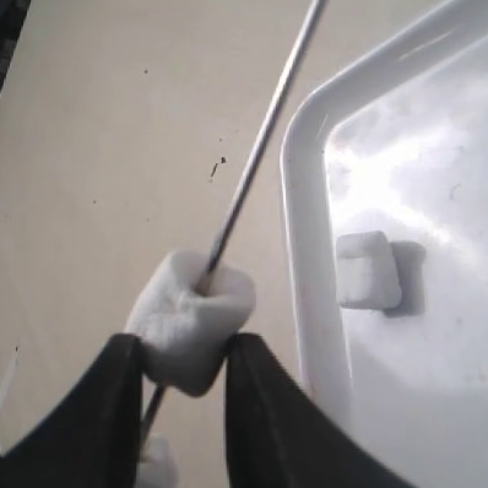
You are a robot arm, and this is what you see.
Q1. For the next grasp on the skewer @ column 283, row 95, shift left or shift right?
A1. Right!

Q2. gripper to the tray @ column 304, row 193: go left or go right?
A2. Right, I think.

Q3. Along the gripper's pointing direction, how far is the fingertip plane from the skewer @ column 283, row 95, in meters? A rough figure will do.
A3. Still 0.18 m.

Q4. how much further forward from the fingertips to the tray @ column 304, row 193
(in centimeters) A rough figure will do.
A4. Something like 14 cm.

